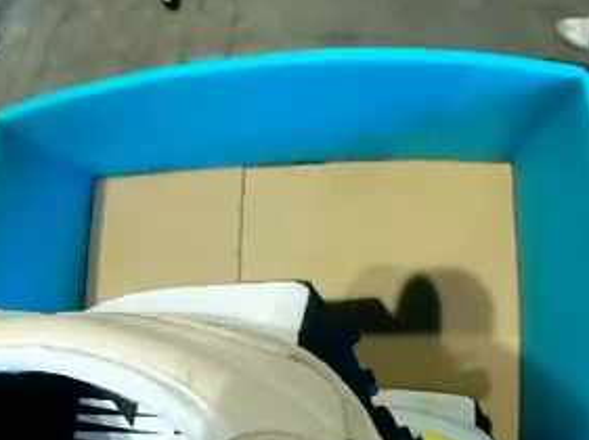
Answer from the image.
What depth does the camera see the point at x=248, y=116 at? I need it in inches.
About 10.6 inches from the camera.
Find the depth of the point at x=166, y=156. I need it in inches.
Its depth is about 13.0 inches.
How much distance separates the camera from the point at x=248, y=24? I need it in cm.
I'd estimate 134.5 centimeters.
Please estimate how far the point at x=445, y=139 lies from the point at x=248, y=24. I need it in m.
About 1.236 meters, straight-line.
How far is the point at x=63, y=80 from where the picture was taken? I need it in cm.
Somewhere near 143.4 centimeters.
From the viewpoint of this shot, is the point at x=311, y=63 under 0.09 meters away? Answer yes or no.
No.
